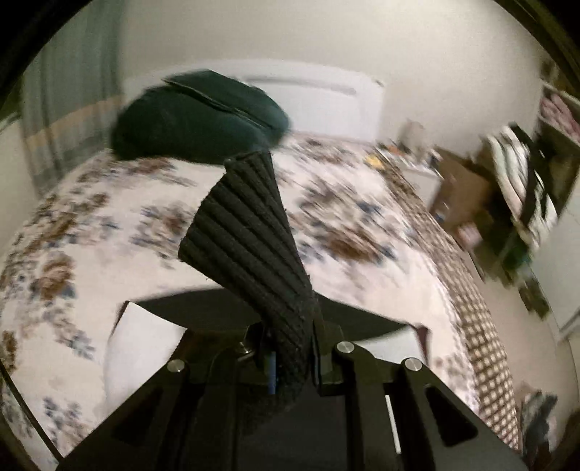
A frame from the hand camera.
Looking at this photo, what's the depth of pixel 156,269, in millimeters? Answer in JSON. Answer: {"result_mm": 396}
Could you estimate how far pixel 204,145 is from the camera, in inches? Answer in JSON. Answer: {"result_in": 31.1}
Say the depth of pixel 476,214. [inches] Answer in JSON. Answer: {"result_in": 59.5}
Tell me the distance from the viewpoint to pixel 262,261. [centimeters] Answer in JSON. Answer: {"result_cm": 8.0}
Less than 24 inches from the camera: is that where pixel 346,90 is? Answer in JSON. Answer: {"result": false}
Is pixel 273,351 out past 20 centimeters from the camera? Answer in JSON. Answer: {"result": false}
